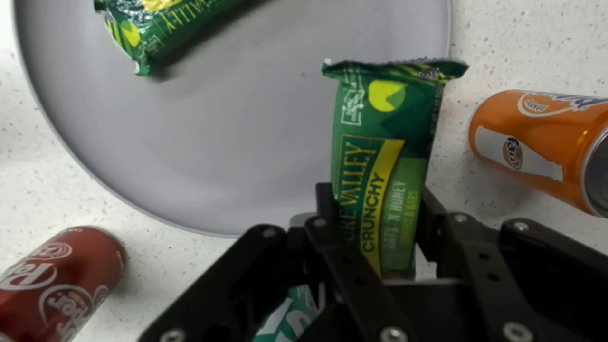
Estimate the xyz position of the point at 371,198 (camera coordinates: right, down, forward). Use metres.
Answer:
(0.026, 0.013, 0.139)

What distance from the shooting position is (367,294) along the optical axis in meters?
0.081

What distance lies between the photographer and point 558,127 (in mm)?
173

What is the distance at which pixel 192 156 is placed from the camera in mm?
244

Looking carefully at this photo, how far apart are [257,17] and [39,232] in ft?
0.734

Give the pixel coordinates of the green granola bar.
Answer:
(375, 143)

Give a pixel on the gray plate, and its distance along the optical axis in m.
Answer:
[228, 152], 0.245 m

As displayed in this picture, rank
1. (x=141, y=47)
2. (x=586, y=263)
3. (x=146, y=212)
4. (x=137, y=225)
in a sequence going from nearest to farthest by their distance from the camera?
(x=586, y=263) → (x=141, y=47) → (x=146, y=212) → (x=137, y=225)

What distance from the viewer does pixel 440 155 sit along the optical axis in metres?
0.258

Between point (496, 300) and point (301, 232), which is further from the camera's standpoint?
point (301, 232)

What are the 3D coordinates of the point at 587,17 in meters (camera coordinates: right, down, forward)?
(0.191, -0.102, 0.237)

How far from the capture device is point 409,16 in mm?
225

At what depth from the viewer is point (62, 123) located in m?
0.225

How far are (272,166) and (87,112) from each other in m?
0.127

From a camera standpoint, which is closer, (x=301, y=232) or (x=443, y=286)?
(x=443, y=286)

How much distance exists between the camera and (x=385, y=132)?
0.130 m

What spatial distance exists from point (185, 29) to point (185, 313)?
6.69 inches

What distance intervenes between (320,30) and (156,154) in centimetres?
14.0

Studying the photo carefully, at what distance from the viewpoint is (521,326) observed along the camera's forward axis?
0.071m
